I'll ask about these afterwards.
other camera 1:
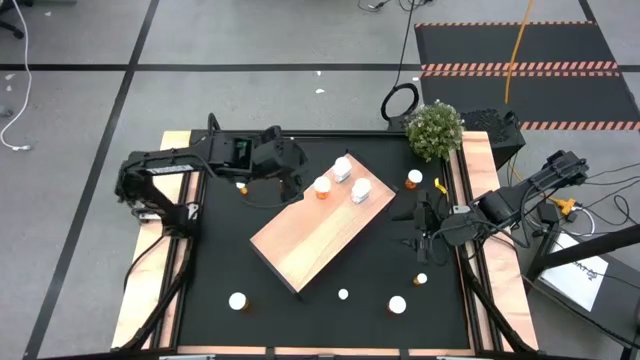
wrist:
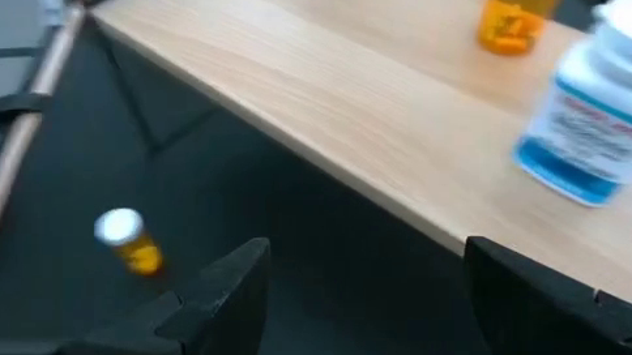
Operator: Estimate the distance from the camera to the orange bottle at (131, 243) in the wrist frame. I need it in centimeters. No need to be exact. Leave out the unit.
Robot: 30
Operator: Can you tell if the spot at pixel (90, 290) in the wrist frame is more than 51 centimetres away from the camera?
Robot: no
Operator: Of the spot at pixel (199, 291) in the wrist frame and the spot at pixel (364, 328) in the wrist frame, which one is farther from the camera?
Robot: spot at pixel (364, 328) in the wrist frame
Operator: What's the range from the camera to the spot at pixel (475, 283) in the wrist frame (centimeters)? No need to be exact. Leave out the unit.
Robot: 10
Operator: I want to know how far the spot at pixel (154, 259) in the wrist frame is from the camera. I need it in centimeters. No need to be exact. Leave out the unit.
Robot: 33
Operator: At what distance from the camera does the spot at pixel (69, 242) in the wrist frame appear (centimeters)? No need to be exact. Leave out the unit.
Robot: 36
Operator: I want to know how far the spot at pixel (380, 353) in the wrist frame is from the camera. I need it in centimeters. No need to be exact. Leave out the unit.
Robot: 30
